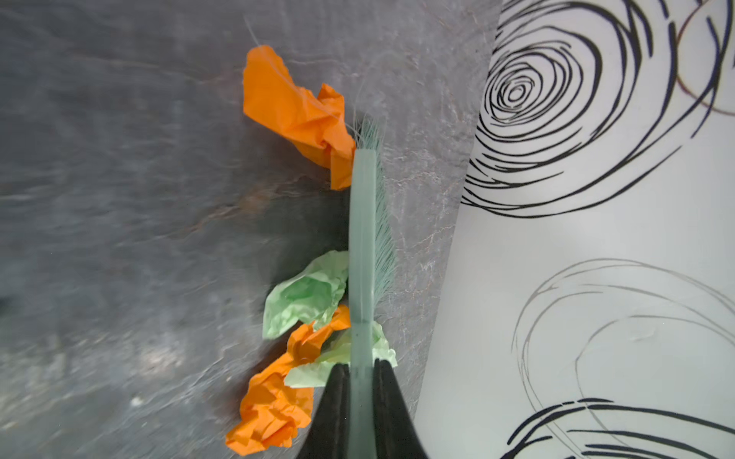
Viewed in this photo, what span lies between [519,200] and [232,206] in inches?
13.20

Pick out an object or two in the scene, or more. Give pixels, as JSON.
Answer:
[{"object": "pale green brush", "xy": [363, 238]}]

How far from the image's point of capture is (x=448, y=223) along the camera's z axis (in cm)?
29.7

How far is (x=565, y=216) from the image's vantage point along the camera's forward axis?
295 millimetres

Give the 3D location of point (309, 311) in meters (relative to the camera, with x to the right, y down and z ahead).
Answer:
(-0.028, 0.045, 0.149)

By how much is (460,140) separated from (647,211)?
0.191m

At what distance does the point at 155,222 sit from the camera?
0.333ft

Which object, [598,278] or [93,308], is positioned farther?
[598,278]

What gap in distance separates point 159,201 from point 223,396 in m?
0.100

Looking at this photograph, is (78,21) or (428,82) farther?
(428,82)

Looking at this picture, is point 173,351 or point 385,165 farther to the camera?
point 385,165

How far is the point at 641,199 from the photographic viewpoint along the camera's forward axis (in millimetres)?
257

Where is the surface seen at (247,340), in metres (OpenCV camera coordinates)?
(-0.061, 0.057, 0.140)

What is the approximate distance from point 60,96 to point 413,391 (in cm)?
36.5

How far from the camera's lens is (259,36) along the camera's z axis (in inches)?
4.57

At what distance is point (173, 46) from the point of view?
0.095m

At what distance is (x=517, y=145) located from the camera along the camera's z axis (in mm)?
333

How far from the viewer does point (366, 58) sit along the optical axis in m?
0.163
